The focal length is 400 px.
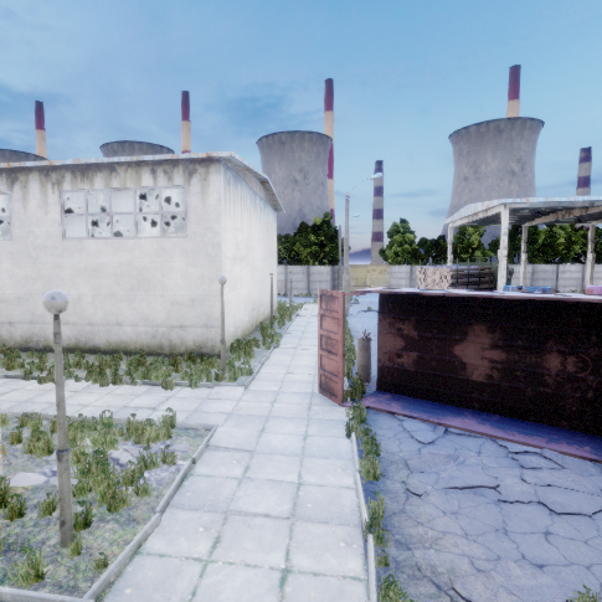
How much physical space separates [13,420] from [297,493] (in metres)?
7.51

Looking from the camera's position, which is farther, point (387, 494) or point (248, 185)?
point (248, 185)

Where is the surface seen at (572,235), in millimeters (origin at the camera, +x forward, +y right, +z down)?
(55625, 35371, -8681)

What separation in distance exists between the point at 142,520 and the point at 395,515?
12.5 ft

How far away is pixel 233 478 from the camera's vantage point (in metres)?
7.05

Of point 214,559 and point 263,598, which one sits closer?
point 263,598

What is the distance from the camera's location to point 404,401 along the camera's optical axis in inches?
433

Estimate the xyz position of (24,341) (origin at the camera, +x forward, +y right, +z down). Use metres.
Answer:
(16.59, -12.31, 1.82)

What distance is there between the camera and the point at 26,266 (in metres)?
16.3

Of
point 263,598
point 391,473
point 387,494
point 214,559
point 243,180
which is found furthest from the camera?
point 243,180

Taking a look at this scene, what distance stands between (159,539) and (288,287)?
43.7m

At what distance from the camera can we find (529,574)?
16.8 feet

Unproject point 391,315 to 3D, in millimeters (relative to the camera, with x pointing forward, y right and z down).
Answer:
(11503, 2506, 414)

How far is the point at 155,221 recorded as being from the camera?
27876 millimetres

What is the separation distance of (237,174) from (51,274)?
9.35 metres

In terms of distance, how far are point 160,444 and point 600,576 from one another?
723 cm

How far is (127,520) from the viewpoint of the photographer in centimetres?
575

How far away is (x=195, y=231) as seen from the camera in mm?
15602

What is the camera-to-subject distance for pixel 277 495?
6520 mm

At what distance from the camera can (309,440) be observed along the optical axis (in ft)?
28.6

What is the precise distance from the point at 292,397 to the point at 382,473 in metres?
4.74

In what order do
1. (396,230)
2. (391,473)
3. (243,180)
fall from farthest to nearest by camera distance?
(396,230), (243,180), (391,473)

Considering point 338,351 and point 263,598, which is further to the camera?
point 338,351
